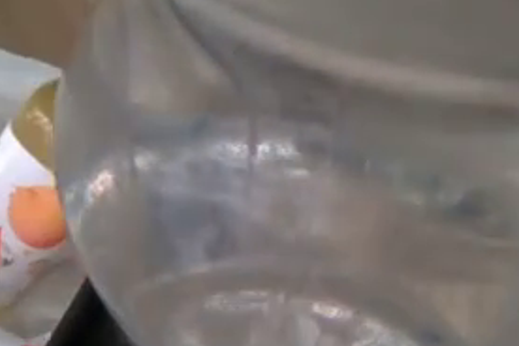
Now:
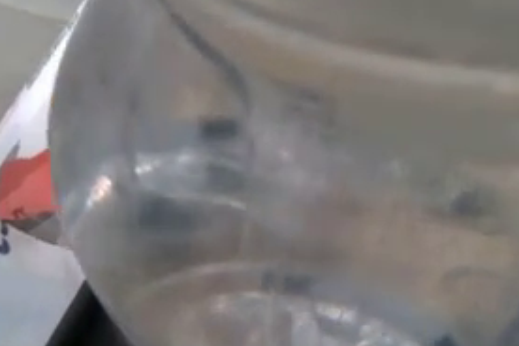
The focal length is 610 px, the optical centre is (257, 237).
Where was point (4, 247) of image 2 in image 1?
out of view
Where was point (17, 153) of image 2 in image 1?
out of view
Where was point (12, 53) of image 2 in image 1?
out of view
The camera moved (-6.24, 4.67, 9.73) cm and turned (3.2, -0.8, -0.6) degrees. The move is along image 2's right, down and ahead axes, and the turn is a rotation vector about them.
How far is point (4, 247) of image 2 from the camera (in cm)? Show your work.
Match in image 1: out of view, so can't triangulate
Depth by eye ~ 13.6 cm
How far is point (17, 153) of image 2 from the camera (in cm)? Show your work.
Match in image 1: out of view, so can't triangulate
Depth by eye ~ 23.6 cm
